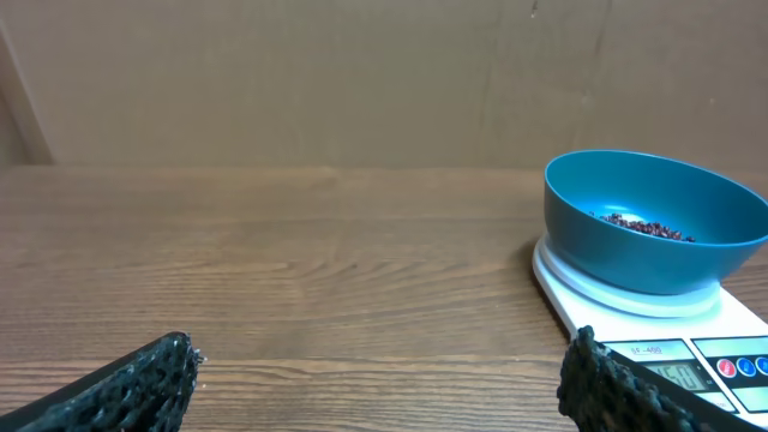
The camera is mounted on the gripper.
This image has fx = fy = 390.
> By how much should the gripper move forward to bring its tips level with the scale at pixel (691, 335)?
6.0 in.
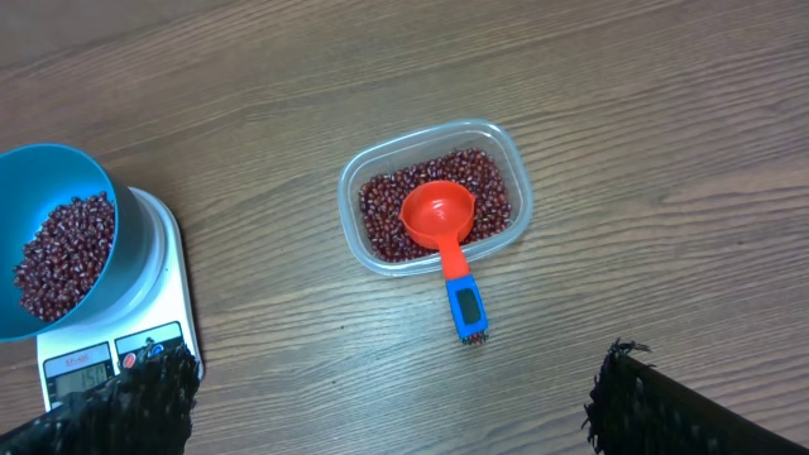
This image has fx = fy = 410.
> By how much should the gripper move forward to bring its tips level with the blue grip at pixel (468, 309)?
6.8 in.
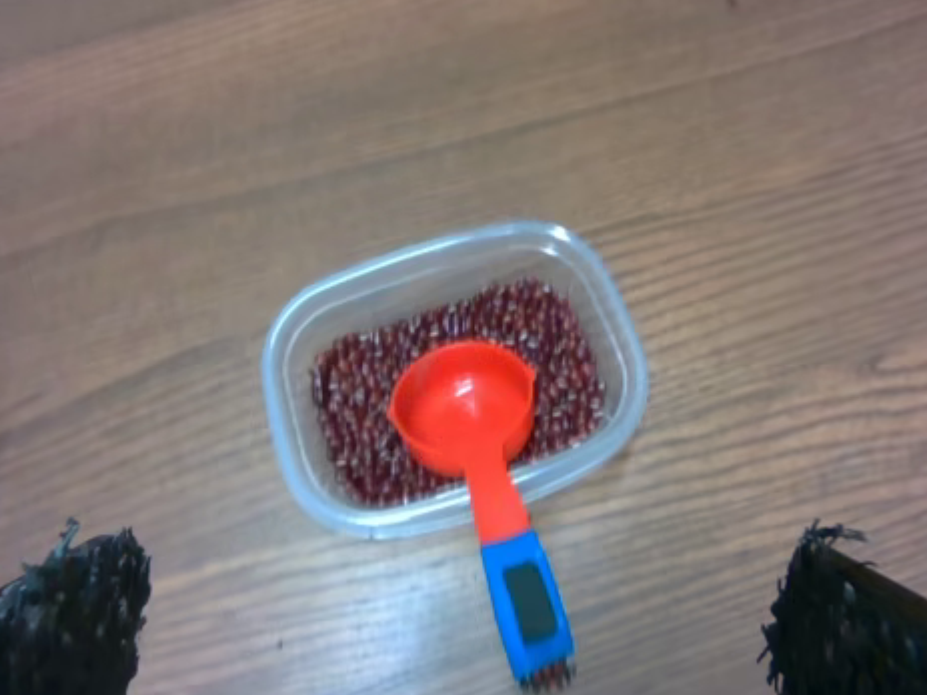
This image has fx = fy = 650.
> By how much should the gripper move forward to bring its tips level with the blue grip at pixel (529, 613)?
3.4 in.
